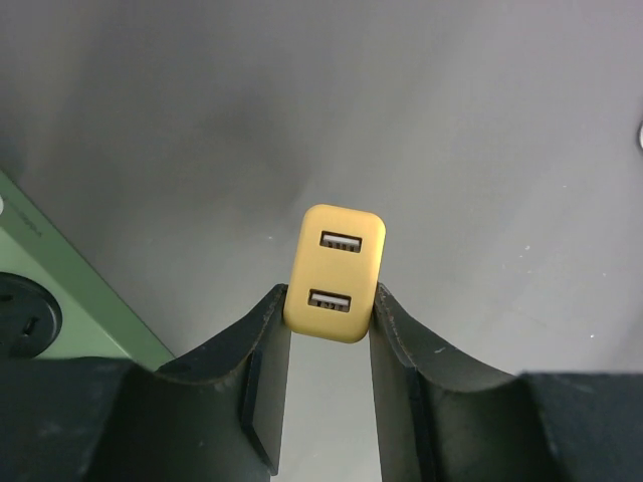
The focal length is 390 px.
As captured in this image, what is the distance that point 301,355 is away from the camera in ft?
0.741

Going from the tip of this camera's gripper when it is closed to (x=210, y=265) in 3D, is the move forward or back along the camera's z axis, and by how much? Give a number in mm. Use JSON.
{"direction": "forward", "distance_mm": 33}

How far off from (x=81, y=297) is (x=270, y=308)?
0.254 feet

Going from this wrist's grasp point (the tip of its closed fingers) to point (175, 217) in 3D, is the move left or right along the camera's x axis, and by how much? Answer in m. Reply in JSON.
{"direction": "left", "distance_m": 0.066}

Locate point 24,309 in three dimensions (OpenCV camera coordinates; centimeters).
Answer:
(-10.0, 2.3, 12.9)

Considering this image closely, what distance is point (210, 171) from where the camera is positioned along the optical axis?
165mm

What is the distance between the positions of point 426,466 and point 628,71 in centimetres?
26.7

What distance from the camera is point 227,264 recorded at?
7.29 inches

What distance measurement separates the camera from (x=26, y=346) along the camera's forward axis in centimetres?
13.4

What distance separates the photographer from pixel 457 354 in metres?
0.082

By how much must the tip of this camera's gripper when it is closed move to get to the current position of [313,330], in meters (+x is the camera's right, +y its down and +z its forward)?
(-0.005, 0.007, -0.033)

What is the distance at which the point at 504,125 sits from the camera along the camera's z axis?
21.2 cm

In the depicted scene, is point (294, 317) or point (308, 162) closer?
point (294, 317)

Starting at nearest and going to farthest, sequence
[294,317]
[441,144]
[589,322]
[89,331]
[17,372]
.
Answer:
[17,372], [294,317], [89,331], [441,144], [589,322]

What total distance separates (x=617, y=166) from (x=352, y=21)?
0.700ft

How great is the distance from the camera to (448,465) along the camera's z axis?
57 millimetres

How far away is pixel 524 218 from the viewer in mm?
248

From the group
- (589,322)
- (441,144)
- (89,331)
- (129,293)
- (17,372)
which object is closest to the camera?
(17,372)

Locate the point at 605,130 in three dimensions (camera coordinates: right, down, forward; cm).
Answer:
(17.4, -7.0, 24.2)

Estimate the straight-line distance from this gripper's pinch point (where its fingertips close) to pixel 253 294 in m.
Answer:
0.061

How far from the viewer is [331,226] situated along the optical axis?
11.9cm

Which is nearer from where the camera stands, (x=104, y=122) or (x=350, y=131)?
(x=104, y=122)

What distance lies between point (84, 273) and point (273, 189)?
0.274ft

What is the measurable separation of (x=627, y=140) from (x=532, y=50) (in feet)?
0.360

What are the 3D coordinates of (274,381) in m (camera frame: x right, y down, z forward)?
(-0.014, 0.036, 0.102)

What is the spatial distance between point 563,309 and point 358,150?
23.1 centimetres

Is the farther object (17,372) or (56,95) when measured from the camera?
(56,95)
